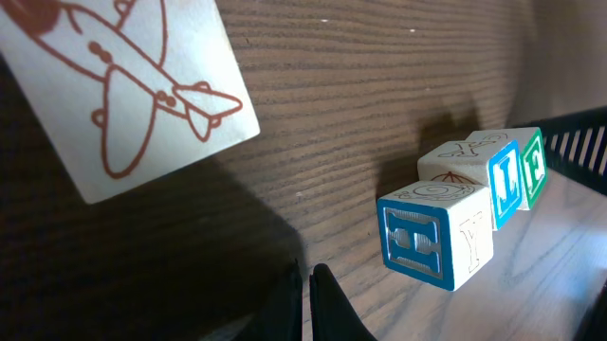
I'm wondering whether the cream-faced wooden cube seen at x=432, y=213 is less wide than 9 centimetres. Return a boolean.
True
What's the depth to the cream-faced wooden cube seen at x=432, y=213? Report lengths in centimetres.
10.2 centimetres
